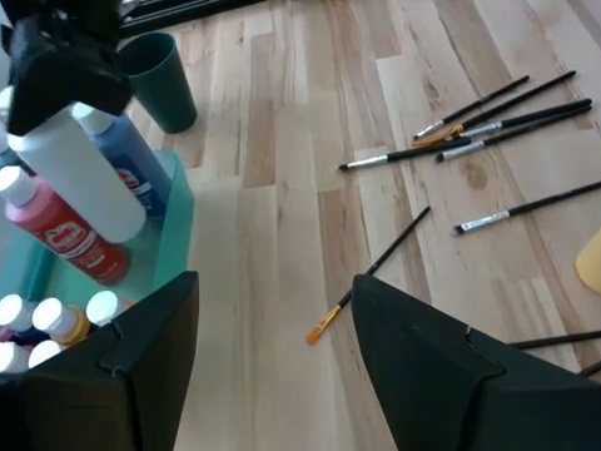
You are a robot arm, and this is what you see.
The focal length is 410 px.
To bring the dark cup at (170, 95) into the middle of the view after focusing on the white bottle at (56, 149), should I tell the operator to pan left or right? right
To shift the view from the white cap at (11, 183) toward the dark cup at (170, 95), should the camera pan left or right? right
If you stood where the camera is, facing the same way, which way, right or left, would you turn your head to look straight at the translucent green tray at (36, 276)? left
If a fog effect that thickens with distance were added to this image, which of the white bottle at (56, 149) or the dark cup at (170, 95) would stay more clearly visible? the white bottle
